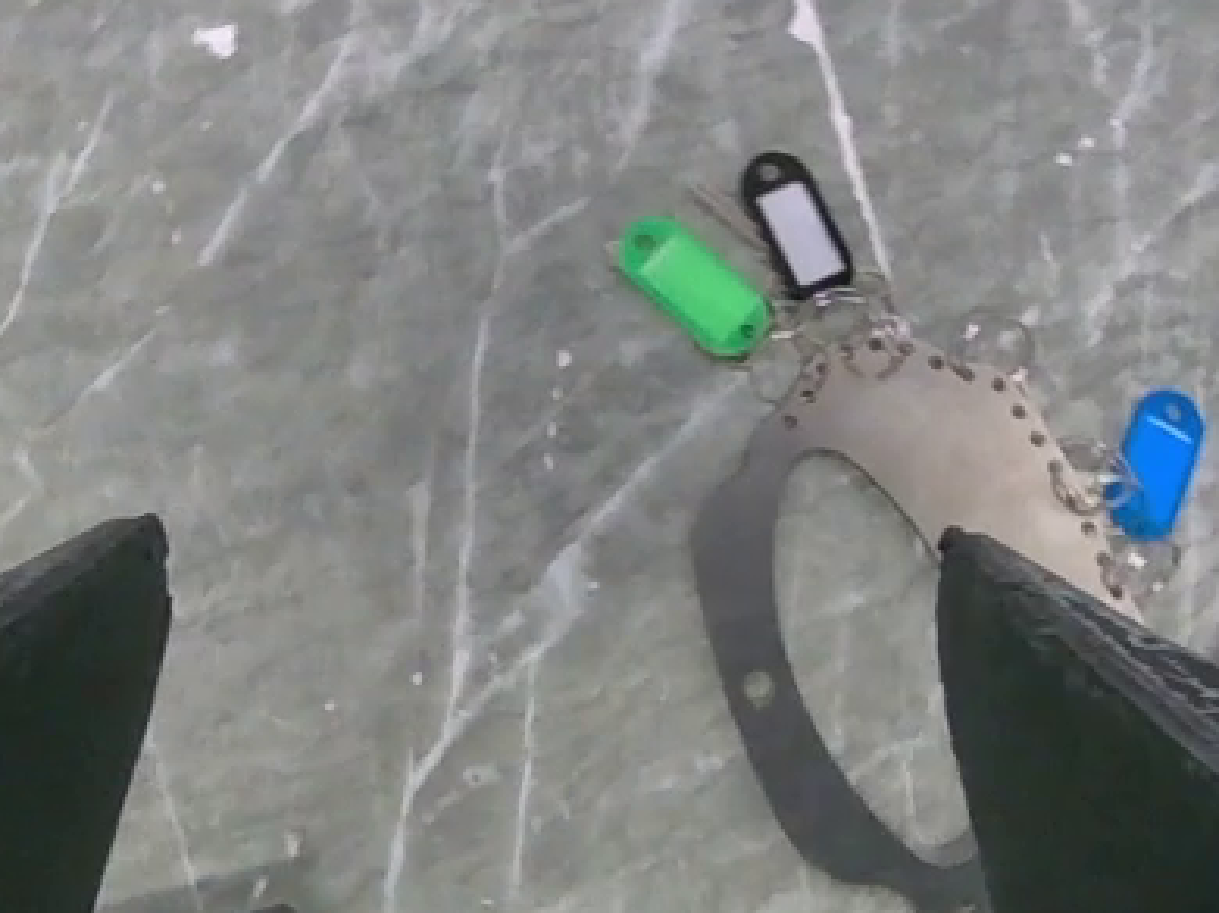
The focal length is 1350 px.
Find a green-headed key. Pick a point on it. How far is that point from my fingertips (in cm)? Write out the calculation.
Where the fingertips would meet: pixel (547, 552), depth ≈ 14.9 cm
Green-headed key: pixel (692, 286), depth ≈ 38.3 cm
Ahead = object depth - fingertip depth = 38.3 - 14.9 = 23.4 cm
Right of the fingertips ≈ 3.1 cm
Down from the fingertips ≈ -4.8 cm
Straight-line distance = √(ahead² + right² + down²) = √(23.4² + 3.1² + (-4.8)²) = 24.1 cm
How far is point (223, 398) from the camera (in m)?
0.359
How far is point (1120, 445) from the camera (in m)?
0.397
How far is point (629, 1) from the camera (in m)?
0.412
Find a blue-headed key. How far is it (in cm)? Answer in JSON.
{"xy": [1158, 458], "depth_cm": 39.5}
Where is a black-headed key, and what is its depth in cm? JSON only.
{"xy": [801, 223], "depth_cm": 39.7}
